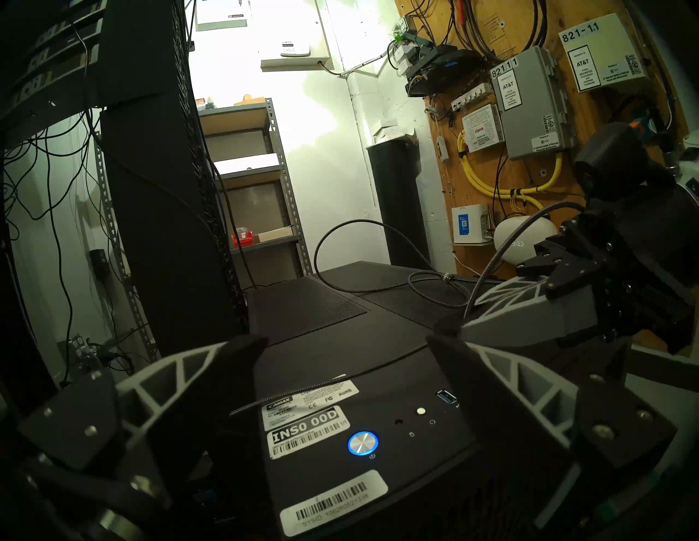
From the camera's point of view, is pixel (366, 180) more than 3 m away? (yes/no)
No
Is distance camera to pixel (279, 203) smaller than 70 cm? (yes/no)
No
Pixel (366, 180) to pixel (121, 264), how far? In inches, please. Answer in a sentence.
Going straight from pixel (366, 180) to pixel (121, 264) covers 61.3 in.
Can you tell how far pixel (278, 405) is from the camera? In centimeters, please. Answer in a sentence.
Measured from the camera, pixel (278, 405) is 19.0 cm away.
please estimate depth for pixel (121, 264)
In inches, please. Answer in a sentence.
In camera coordinates, pixel (121, 264) has a depth of 44.2 in.
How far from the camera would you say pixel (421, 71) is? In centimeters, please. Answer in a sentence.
Pixel (421, 71) is at a depth of 109.2 cm.
